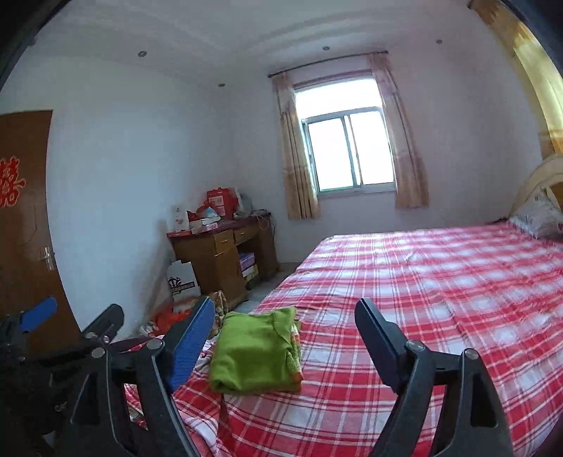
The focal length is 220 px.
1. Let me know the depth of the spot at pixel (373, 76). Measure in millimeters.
It's about 1798 millimeters away.
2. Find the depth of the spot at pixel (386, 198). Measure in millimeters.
It's 2136 millimeters away.
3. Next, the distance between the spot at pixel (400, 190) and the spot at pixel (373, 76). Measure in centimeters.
Roughly 141.2 centimeters.
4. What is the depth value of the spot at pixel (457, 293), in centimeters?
50.9 centimeters, roughly.
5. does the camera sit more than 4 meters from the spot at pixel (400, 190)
No
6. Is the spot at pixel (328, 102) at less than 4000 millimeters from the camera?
Yes
